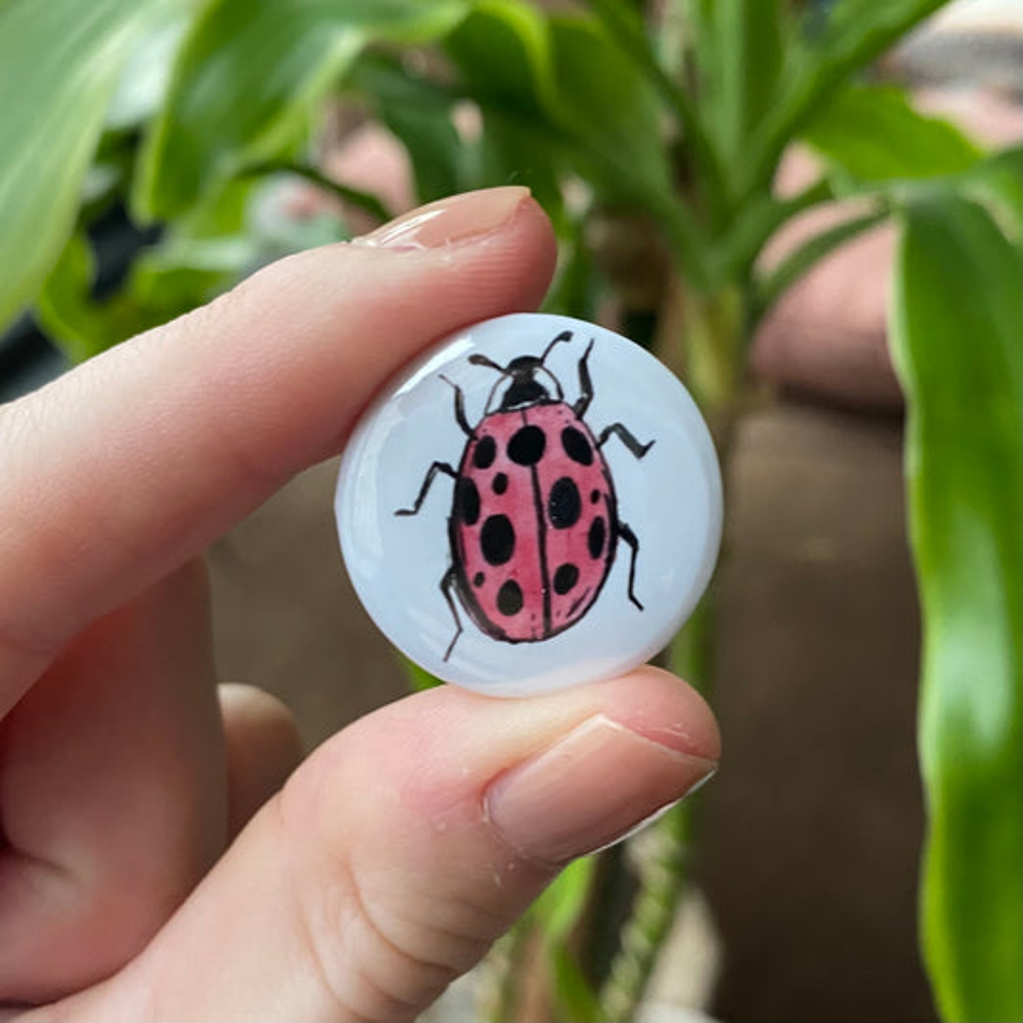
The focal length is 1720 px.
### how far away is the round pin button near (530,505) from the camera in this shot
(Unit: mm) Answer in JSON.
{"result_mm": 109}

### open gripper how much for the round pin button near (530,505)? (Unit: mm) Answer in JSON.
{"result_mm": 25}

